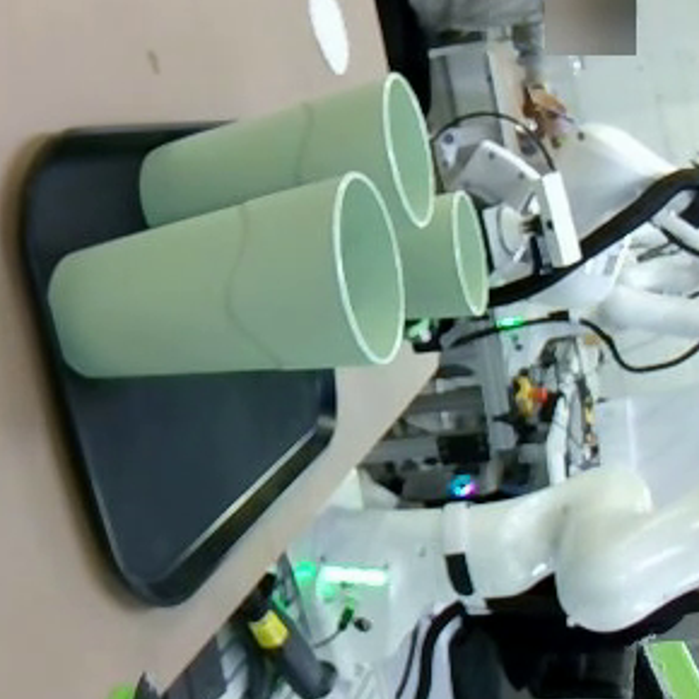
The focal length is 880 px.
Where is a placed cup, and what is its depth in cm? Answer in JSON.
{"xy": [367, 128], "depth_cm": 43.6}
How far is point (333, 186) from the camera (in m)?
0.362
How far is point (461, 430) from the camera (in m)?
2.616
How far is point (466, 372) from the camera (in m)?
2.454
